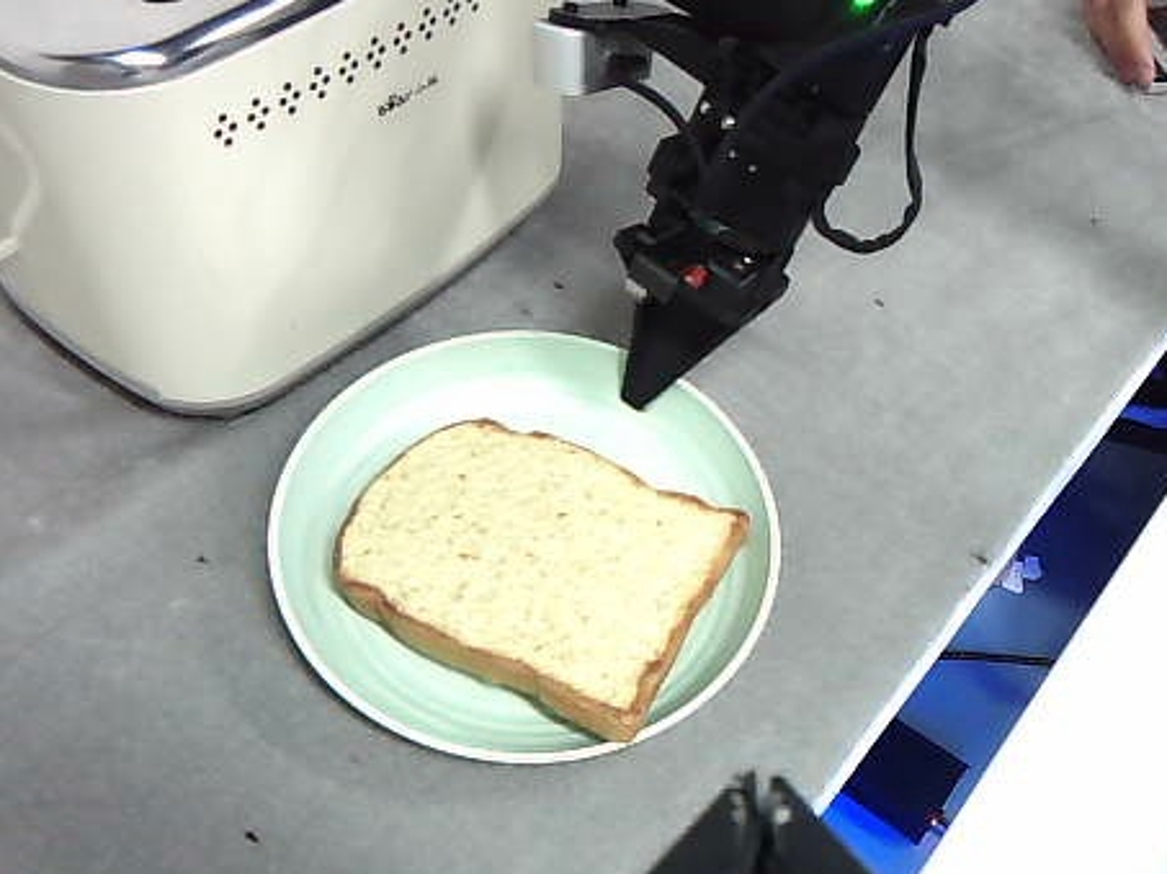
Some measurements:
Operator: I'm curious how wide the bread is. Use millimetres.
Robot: 142
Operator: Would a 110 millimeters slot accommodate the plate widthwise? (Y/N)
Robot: N.
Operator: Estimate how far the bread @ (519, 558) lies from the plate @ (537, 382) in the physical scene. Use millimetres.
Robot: 99
